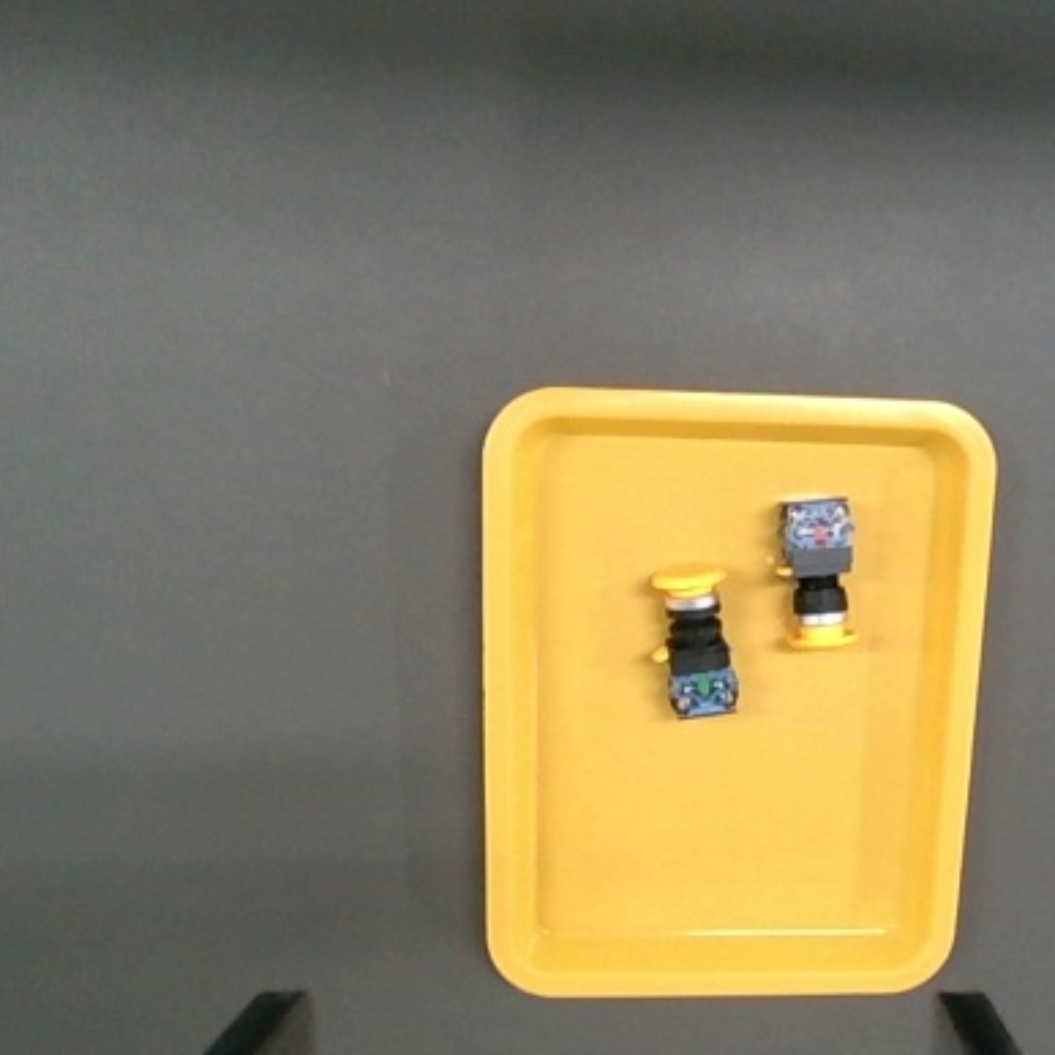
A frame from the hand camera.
Can you estimate how wide the yellow tray actually is? [metres] About 0.265 meters
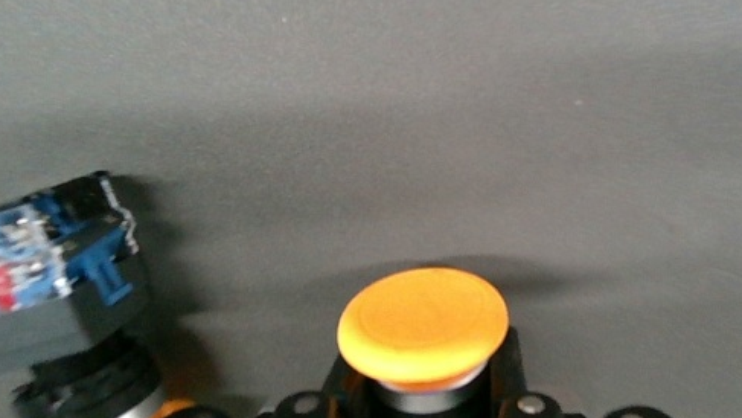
Can you estimate how wide the yellow button at [427, 325] actually is? [metres] About 0.039 meters
